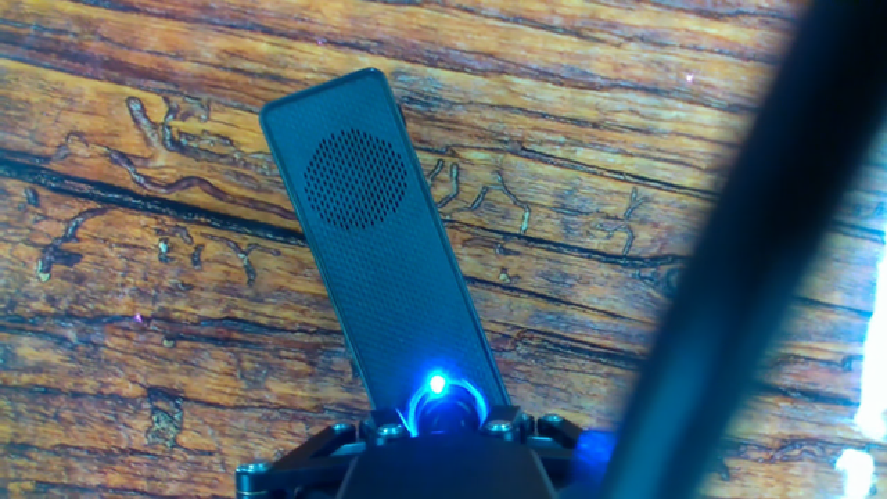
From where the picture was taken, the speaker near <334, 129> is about 27.4 cm away.
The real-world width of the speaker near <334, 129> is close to 5.7 cm.
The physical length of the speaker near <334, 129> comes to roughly 13.7 cm.
